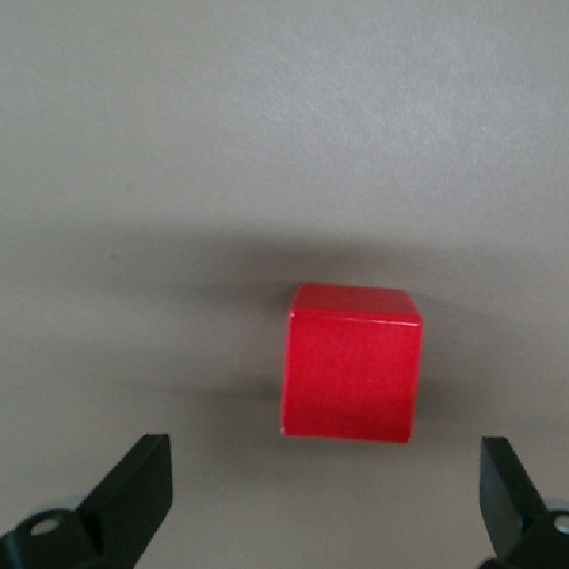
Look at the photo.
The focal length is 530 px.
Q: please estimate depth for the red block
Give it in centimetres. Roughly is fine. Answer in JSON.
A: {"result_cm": 19}
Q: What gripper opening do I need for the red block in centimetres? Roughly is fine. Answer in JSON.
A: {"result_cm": 5}
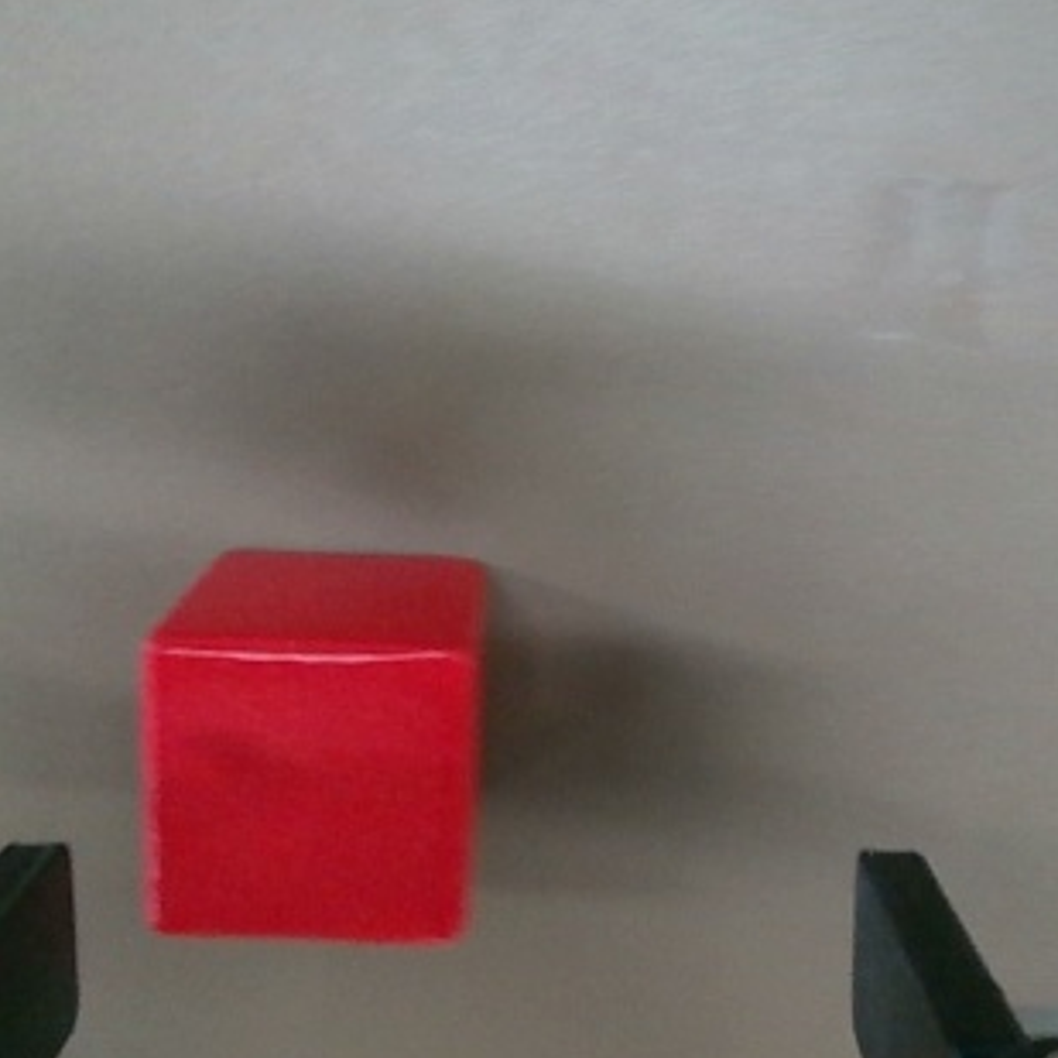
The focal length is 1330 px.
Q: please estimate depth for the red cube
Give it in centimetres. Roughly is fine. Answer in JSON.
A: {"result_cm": 18}
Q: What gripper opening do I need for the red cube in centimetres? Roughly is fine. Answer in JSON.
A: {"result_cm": 5}
